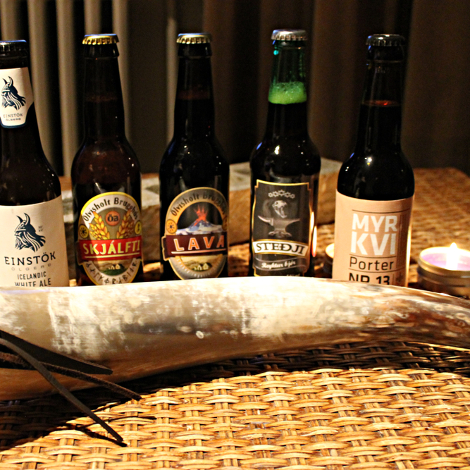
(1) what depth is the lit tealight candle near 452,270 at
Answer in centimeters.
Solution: 82.7 centimeters
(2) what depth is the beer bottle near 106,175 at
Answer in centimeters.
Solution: 80.0 centimeters
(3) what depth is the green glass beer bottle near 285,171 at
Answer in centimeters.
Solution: 79.8 centimeters
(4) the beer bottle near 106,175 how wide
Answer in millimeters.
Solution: 58 millimeters
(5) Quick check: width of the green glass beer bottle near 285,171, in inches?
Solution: 2.3 inches
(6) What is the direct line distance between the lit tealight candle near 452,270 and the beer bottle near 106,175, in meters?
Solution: 0.314 meters
